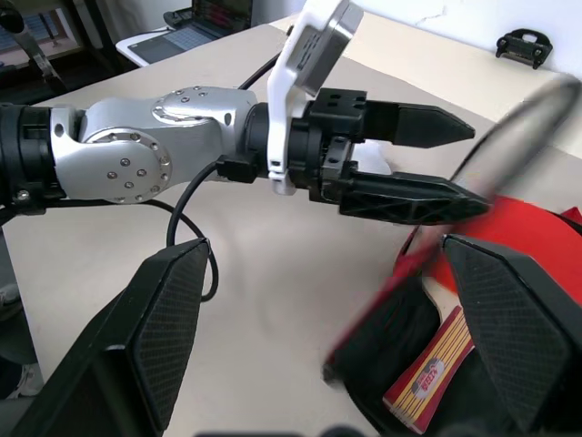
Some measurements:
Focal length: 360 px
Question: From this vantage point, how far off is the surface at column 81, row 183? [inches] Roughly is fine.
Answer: Approx. 8 in

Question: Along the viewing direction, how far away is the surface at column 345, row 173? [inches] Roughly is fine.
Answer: Approx. 7 in

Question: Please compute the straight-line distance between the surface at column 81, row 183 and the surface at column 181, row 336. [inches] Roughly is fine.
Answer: Approx. 6 in

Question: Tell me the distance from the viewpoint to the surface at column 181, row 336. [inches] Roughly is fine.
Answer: Approx. 3 in

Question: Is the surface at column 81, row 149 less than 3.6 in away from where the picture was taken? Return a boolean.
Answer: False

